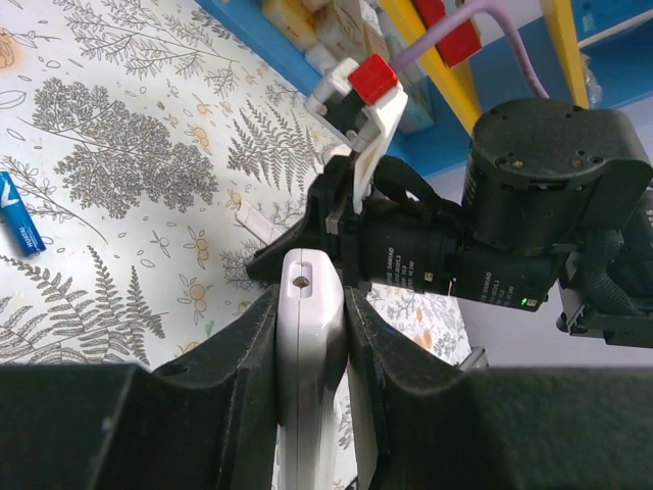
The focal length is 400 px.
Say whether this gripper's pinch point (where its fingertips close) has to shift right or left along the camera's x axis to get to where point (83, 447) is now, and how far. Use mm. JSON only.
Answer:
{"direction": "left", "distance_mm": 16}

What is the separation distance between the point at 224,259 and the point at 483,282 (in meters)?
0.187

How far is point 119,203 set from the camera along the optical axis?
0.826 feet

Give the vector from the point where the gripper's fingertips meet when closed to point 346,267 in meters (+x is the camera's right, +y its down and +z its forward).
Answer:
(0.018, -0.006, 0.096)

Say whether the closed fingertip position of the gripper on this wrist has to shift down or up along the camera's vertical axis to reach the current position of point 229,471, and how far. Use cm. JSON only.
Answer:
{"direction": "down", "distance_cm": 1.8}

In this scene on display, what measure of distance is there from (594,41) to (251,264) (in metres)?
0.498

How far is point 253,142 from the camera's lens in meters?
0.379

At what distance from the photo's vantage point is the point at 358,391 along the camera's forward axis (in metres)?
0.091

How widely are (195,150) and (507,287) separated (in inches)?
9.62

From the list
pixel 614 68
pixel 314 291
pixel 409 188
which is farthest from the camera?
pixel 614 68

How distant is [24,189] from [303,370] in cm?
19.4

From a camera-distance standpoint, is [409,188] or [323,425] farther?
[409,188]

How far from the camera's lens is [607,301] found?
0.201 metres

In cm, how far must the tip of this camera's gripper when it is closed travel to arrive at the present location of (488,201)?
9.6

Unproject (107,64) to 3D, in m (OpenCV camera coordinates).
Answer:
(-0.144, -0.126, 0.271)

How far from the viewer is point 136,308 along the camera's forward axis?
243 millimetres

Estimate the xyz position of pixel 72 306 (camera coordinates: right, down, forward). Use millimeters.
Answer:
(-133, 31, 214)

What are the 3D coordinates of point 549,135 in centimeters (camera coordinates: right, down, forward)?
(9.7, -4.8, 16.7)

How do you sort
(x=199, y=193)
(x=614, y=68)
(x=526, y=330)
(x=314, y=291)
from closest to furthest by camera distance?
(x=314, y=291) < (x=199, y=193) < (x=614, y=68) < (x=526, y=330)

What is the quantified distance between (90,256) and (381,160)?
17.5 cm

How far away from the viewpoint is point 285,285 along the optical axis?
0.395 feet

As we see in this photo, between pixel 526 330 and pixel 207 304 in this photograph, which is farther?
pixel 526 330

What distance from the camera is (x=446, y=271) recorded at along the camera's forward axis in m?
0.233

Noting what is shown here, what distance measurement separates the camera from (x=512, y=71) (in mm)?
628

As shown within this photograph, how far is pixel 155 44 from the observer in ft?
1.018

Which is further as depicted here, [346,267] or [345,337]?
[346,267]

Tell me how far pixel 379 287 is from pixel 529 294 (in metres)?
0.291
